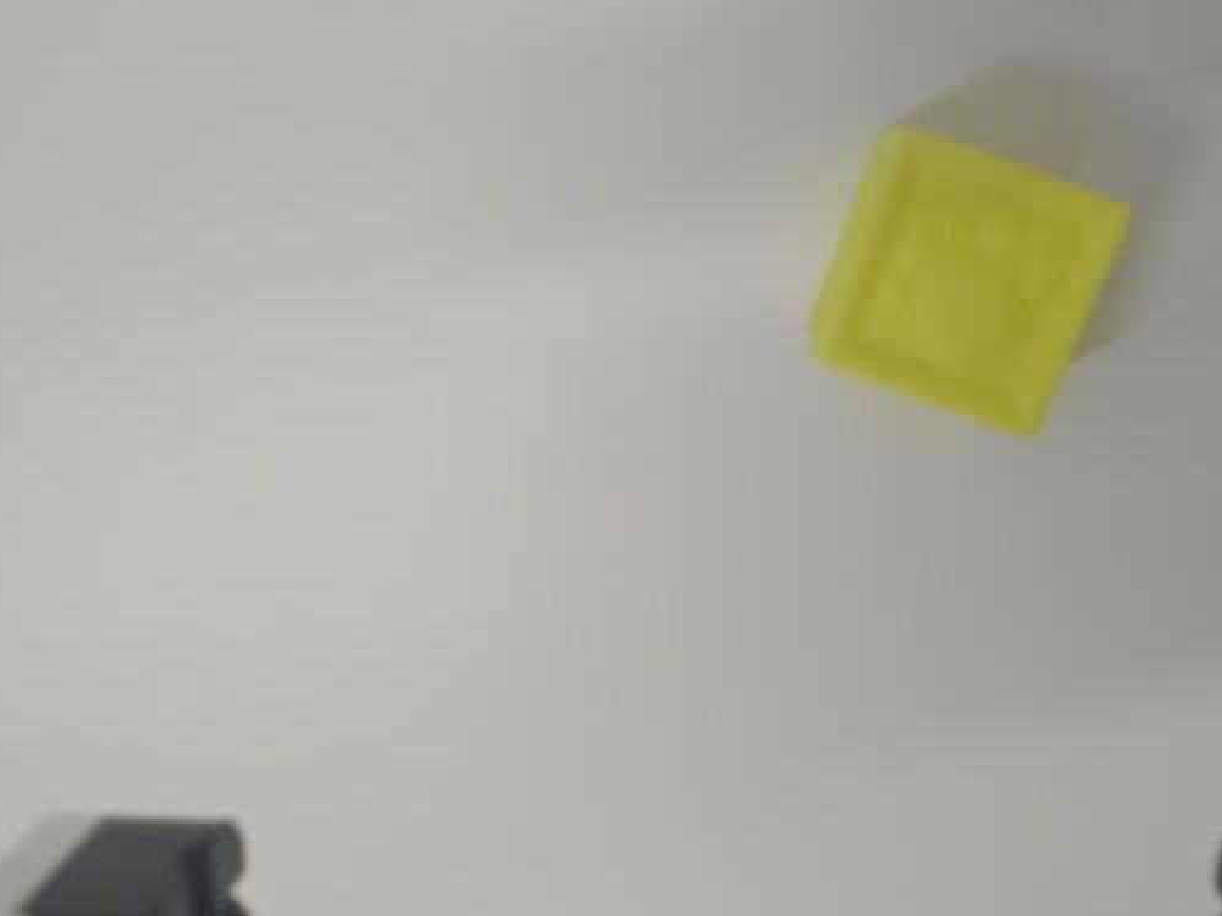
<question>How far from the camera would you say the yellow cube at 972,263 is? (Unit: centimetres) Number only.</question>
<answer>27.0</answer>
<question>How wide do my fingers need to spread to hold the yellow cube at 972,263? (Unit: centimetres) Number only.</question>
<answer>5.7</answer>
